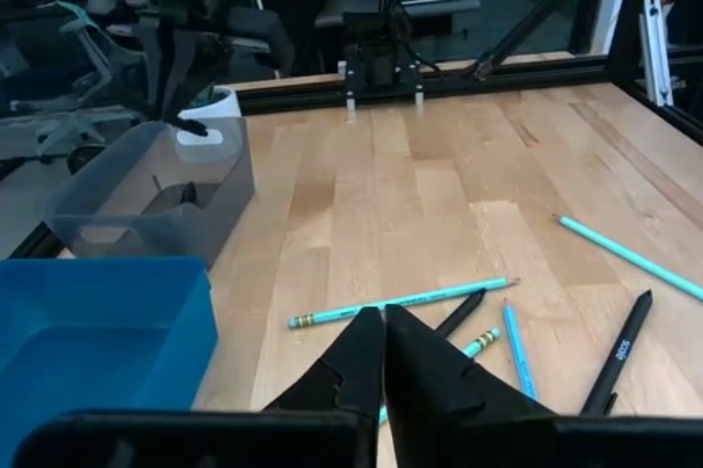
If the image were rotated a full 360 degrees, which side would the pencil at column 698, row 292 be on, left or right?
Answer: right
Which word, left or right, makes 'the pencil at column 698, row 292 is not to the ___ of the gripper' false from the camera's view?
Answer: right
